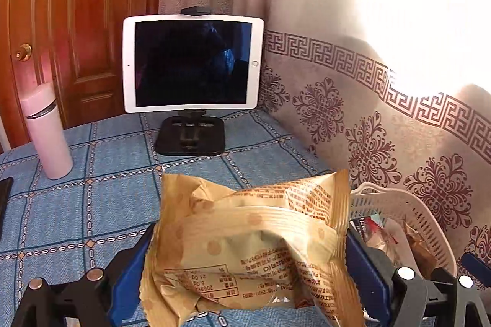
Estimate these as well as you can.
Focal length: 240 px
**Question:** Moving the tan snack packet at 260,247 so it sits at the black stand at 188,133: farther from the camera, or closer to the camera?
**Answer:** farther

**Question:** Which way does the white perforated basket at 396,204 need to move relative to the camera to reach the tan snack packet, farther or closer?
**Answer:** closer

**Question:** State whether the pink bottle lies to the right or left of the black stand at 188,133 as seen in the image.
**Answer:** left

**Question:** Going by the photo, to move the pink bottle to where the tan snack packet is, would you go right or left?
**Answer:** right

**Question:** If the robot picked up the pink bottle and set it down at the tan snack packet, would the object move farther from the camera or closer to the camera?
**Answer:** closer

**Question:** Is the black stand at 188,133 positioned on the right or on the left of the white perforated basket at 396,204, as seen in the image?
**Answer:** left

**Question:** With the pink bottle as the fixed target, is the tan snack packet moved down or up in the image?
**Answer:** up

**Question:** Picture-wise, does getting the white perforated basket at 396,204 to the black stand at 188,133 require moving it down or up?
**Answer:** up

